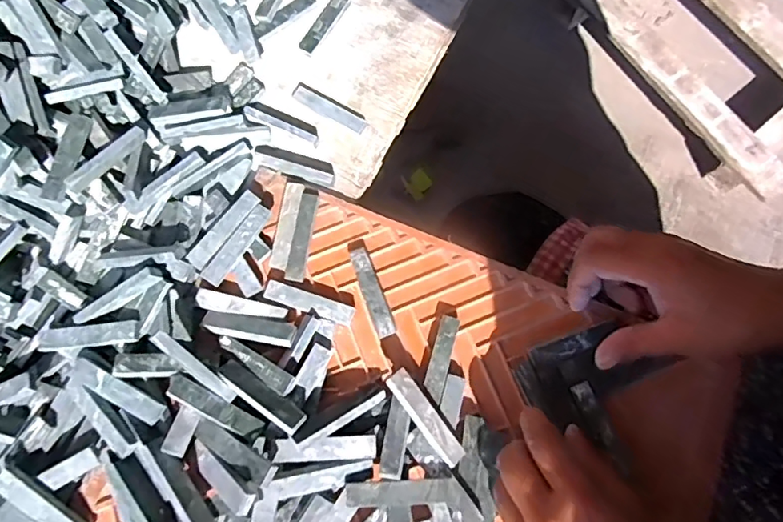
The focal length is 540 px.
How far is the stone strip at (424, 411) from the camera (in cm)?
33.6
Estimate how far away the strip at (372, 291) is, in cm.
37.4
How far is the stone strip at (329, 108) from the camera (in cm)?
41.1
